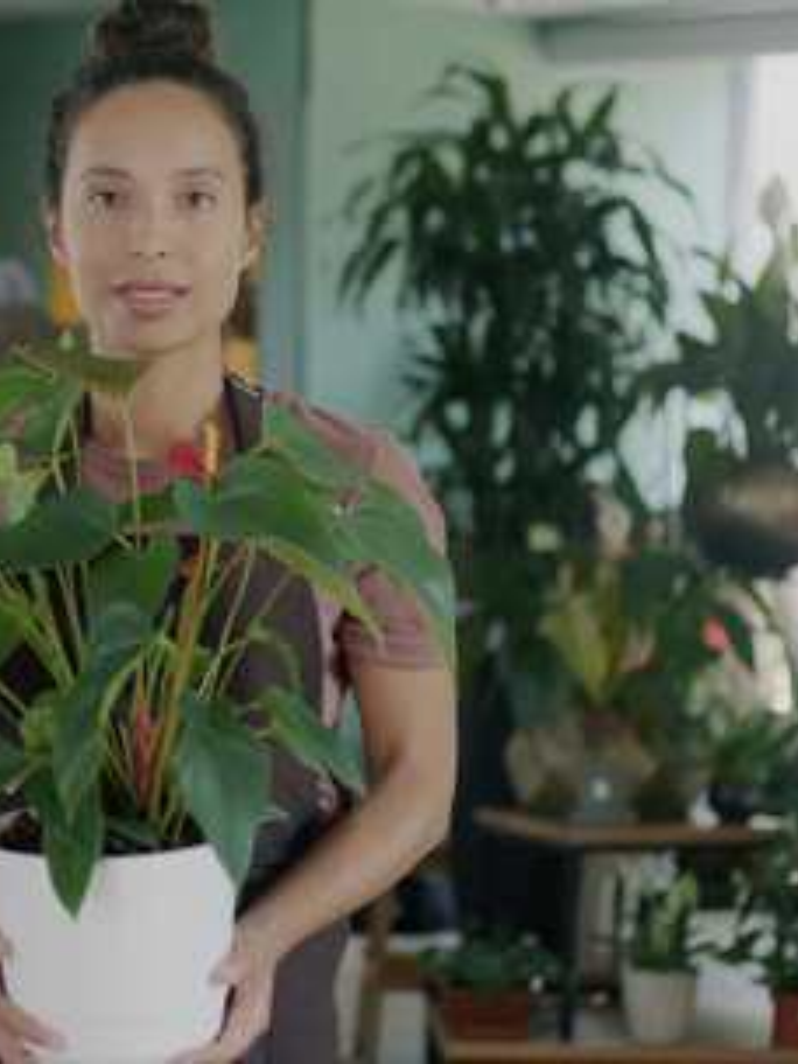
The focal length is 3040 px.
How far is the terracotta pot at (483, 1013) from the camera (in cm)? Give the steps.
Opposite edges: (433, 1013), (533, 1014)
Real span ≈ 21.4 cm
Span in pixels = √((533 − 433)² + (1014 − 1013)²) = 100 px
Distance from the camera = focal length × real span / span in pixels = 3040 × 21.4 / 100 = 650.6 cm
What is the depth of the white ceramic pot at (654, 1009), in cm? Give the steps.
Opposite edges: (658, 969), (658, 1044)
Real span ≈ 15.7 cm
Span in pixels = 1044 − 969 = 75 px
Distance from the camera = focal length × real span / span in pixels = 3040 × 15.7 / 75 = 636.4 cm
